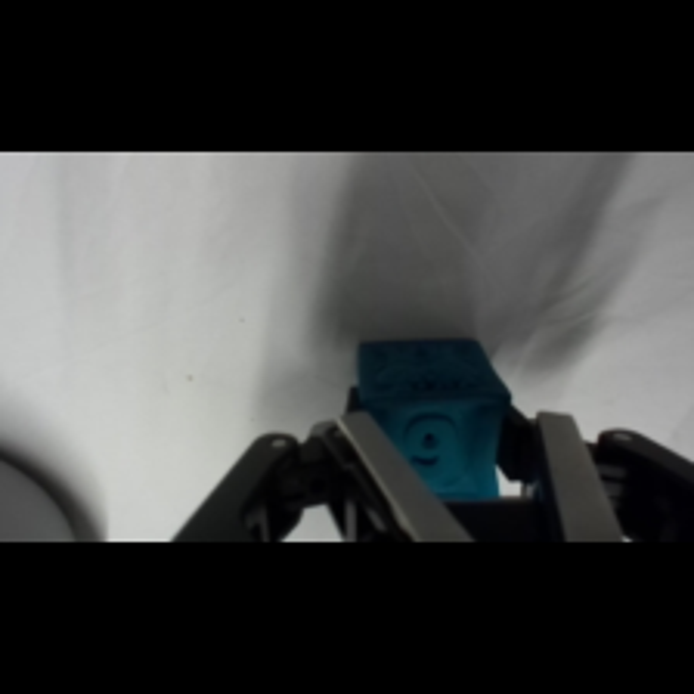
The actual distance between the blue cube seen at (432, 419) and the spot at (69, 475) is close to 8.7 inches.
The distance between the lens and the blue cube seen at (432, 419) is 5.1 inches.
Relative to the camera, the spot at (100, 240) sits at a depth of 6.6 inches.
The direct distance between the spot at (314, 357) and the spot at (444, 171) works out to 3.9 inches.
